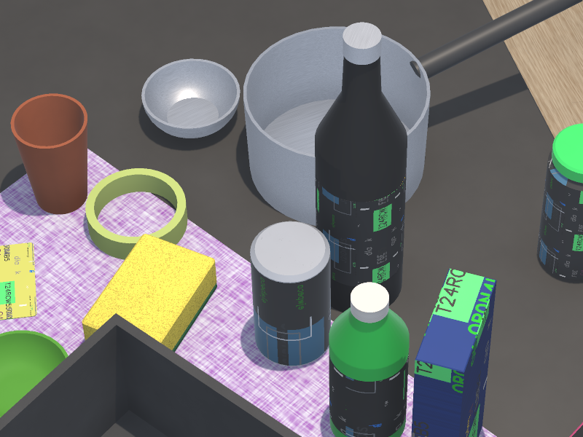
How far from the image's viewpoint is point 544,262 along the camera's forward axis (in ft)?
5.443

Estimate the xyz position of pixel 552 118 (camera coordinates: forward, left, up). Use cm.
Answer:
(276.7, -38.8, 14.9)

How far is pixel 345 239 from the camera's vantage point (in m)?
1.565

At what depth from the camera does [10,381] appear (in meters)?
1.592

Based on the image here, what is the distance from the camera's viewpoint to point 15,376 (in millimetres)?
1595

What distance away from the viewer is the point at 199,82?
181.5 cm

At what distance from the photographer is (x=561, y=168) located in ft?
5.132

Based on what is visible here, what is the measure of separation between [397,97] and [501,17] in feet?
0.415

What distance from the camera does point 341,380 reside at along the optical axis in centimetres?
148.2

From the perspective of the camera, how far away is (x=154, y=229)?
5.601 ft

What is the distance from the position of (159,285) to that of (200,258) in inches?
1.76

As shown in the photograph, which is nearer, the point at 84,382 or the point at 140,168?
the point at 84,382

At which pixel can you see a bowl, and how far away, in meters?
(191, 97), 1.815 meters

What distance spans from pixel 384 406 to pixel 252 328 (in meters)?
0.180

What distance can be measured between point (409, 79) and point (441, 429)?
0.433 metres

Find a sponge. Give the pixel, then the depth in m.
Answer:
[157,290], 1.609 m

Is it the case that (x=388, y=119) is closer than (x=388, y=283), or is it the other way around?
(x=388, y=119)

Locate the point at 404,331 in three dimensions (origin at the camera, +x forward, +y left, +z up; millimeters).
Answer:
(1471, -90, -90)

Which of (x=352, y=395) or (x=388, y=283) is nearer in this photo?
(x=352, y=395)
